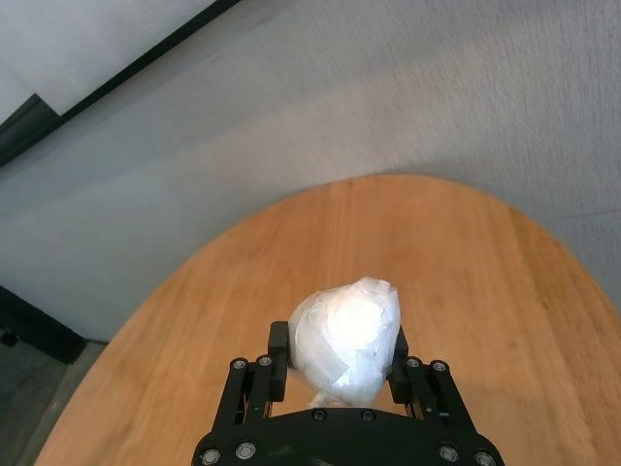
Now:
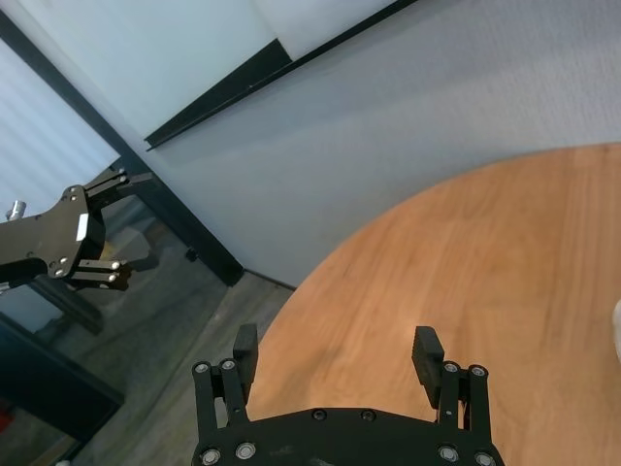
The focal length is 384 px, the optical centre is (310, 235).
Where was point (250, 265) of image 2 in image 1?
[91, 333]
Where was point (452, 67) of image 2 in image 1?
[215, 118]
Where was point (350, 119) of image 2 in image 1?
[141, 172]
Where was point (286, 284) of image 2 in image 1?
hidden
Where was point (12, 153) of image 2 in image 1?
out of view
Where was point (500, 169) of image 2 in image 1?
[278, 208]
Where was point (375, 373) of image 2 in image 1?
[160, 447]
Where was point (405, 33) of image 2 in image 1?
[163, 88]
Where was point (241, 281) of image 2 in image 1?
[83, 354]
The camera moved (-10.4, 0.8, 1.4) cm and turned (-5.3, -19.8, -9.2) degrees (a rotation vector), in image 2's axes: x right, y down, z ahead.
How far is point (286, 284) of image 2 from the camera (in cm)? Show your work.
Match in image 1: hidden, so can't triangulate
Depth ≈ 215.3 cm
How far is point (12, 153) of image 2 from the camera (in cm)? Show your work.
Match in image 1: out of view, so can't triangulate
Depth ≈ 177.5 cm
